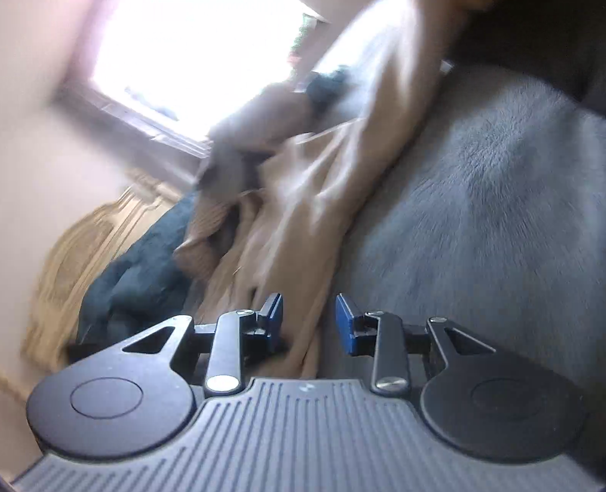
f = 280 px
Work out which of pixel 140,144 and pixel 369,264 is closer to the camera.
pixel 369,264

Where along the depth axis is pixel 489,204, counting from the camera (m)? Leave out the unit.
0.13

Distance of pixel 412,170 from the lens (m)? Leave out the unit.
0.20

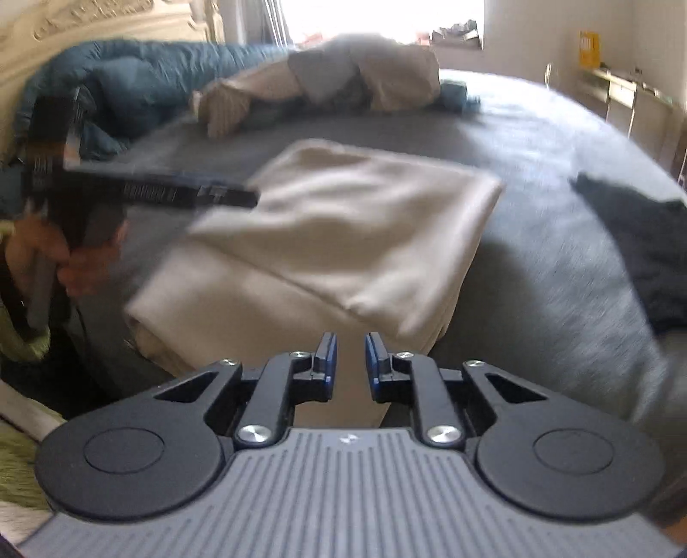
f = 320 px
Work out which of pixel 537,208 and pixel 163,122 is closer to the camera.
pixel 537,208

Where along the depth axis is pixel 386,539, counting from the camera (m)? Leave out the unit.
0.03

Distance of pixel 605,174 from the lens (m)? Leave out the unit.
0.44

